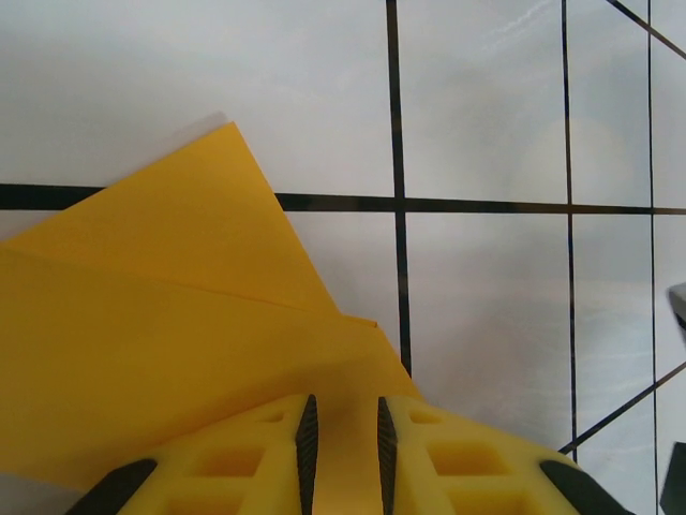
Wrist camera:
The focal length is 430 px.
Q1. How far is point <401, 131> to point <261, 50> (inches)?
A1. 1.7 in

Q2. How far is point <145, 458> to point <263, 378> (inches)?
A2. 1.0 in

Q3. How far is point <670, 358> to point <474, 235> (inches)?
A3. 8.3 in

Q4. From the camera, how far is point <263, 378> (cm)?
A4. Somewhere near 8.6 cm.

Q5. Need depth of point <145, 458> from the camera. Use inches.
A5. 2.5 in or so.

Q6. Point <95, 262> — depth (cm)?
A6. It's about 6.9 cm away.

